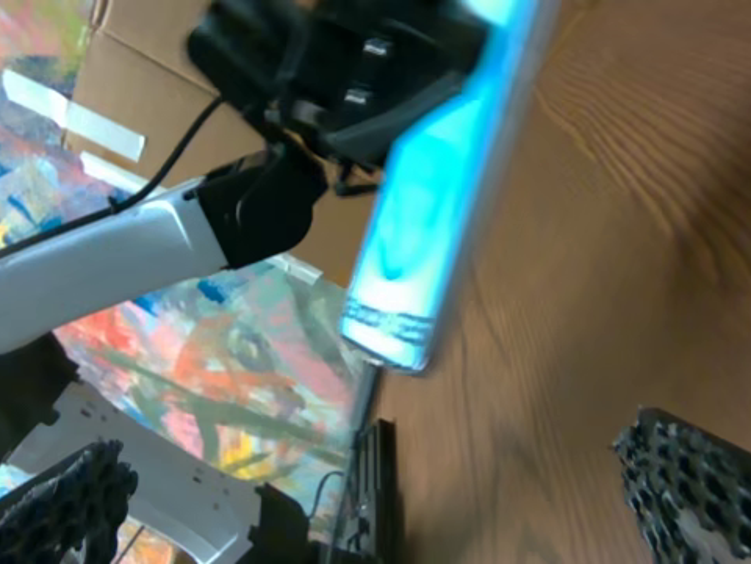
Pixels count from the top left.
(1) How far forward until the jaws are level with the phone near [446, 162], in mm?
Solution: 82
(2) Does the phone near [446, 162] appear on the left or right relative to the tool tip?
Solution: right
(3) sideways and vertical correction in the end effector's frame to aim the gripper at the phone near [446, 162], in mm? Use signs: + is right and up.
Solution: (27, 40)
